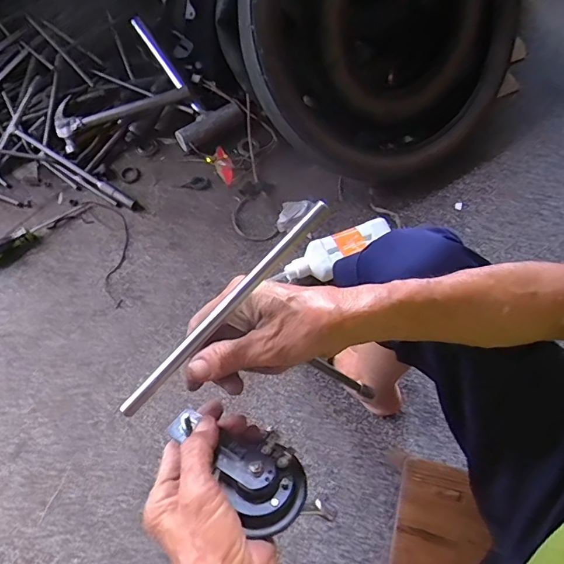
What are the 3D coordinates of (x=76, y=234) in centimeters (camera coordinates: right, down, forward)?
(-41.8, -9.7, 93.6)

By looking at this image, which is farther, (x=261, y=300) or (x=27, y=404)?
(x=27, y=404)

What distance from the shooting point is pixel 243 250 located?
938 millimetres

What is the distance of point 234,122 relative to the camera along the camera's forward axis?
3.308 ft

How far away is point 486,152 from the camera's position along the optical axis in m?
1.12

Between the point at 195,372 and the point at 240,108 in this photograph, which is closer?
the point at 195,372

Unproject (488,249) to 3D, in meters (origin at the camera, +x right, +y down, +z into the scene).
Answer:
(0.429, -0.067, 0.960)

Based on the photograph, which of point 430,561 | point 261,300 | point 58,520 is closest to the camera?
point 261,300

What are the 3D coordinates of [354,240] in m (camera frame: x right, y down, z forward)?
(0.138, -0.079, 0.883)

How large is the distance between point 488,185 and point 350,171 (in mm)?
338

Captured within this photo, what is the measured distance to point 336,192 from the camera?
0.98 metres

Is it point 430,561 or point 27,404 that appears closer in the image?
point 430,561

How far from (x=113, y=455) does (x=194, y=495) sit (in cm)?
56.4

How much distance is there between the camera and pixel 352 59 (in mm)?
882

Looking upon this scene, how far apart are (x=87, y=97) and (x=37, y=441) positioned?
729 millimetres

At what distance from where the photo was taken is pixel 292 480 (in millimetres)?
318

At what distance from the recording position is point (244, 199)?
0.97 metres

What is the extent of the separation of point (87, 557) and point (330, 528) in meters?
0.38

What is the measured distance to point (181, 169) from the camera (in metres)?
1.00

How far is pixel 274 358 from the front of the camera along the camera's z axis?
0.965ft

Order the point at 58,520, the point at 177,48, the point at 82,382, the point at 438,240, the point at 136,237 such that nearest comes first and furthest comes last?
the point at 438,240
the point at 58,520
the point at 82,382
the point at 136,237
the point at 177,48

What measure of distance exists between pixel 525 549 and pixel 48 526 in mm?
684

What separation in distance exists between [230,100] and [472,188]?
575mm
